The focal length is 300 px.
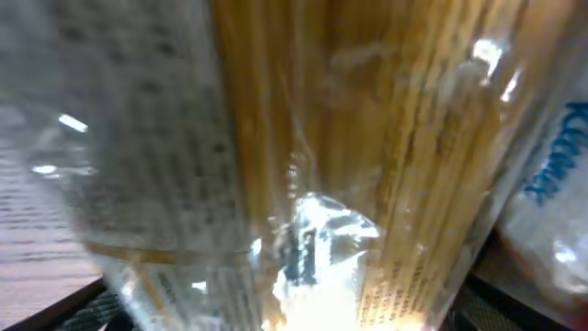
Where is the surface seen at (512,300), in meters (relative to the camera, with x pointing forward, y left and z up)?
(0.066, -0.050, -0.030)

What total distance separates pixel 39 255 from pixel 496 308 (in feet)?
0.454

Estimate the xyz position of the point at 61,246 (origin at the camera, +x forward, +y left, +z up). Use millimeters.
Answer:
(100, 78, -28)

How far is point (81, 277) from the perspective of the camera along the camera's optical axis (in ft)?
0.359

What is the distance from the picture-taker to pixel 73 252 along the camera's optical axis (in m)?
0.101

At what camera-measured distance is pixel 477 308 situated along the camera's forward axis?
0.071m

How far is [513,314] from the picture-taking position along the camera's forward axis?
2.46 inches

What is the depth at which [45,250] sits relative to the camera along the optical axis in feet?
0.333

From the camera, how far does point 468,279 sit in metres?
0.077

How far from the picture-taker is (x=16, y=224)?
94 millimetres

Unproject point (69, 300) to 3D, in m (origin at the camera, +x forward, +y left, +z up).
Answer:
(0.066, 0.049, -0.030)

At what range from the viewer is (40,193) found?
0.087 metres

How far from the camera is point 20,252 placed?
0.102 meters
